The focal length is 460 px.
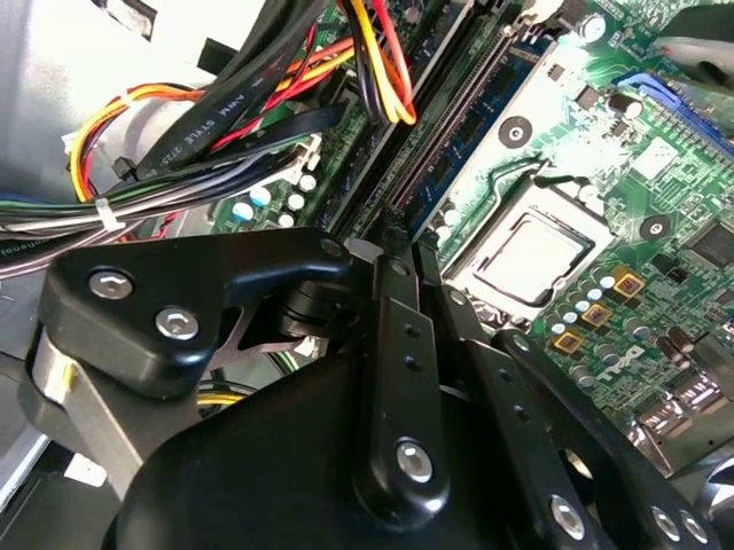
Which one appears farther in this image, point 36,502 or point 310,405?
point 36,502

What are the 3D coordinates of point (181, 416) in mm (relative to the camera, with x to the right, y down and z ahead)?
(-27, 22, 68)

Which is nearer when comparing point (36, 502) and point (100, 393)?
point (100, 393)

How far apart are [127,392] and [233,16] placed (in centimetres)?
8.6

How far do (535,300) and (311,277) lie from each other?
125 mm

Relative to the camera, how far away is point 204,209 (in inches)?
7.32

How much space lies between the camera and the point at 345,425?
0.241ft

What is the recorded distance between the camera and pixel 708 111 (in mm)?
136

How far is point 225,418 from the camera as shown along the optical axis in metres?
0.07

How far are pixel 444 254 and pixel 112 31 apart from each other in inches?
5.87

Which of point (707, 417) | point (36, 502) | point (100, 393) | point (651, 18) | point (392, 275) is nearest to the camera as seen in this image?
point (100, 393)

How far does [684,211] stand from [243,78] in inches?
6.89

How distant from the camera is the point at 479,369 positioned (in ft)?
0.30

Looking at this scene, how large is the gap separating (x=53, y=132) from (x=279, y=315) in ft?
0.47

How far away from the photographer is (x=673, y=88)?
0.448ft

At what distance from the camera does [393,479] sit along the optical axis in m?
0.06

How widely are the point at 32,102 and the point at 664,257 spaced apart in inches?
10.30

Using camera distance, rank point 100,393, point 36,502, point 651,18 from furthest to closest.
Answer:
point 36,502 → point 651,18 → point 100,393

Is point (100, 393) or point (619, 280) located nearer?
point (100, 393)

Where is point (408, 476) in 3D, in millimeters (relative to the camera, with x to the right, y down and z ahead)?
(6, 28, 62)

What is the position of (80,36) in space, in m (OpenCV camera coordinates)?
(-0.103, -0.086, 0.162)

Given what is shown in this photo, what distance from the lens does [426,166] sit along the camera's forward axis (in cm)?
16.5

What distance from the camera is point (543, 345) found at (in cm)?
21.6
